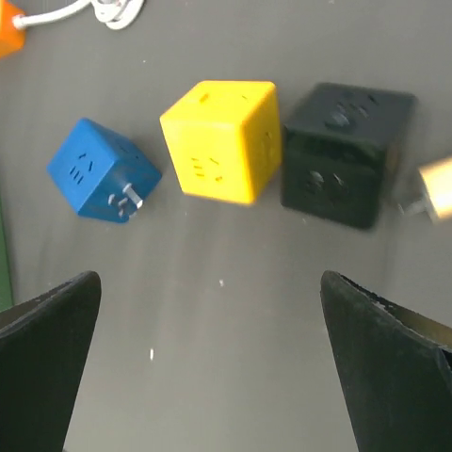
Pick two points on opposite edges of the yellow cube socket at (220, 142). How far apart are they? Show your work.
True span ≈ 8.1 cm
Edge pixels: (220, 81), (220, 200)
Span in the image = 200 - 81 = 119 px
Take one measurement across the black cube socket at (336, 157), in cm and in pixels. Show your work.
True span ≈ 7.8 cm
Edge pixels: (320, 217), (357, 87)
Span in the image = √((357 - 320)² + (217 - 87)²) = 135 px
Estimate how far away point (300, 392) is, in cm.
25.4
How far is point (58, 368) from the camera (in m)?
0.110
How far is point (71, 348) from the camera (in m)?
0.118
